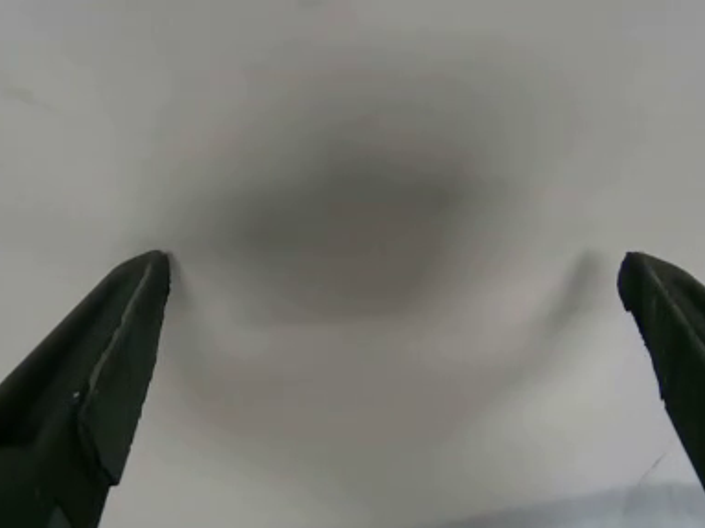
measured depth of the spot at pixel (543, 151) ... 6.6 inches
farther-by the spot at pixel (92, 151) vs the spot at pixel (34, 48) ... 0.9 inches
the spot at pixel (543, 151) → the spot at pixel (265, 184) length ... 3.1 inches
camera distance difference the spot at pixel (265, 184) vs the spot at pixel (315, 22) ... 1.3 inches
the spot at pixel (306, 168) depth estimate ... 6.5 inches
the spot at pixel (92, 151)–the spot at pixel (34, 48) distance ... 1.2 inches
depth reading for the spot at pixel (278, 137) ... 6.3 inches
